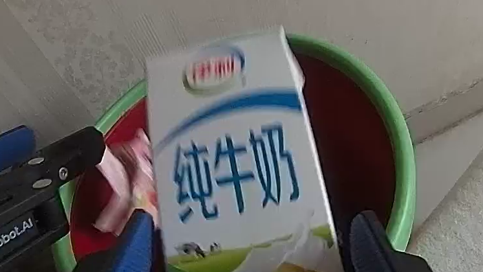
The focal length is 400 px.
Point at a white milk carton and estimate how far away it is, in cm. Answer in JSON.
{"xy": [252, 261], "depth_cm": 11.2}
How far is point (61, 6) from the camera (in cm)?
34.1
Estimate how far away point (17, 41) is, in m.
0.35
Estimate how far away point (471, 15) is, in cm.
53.7
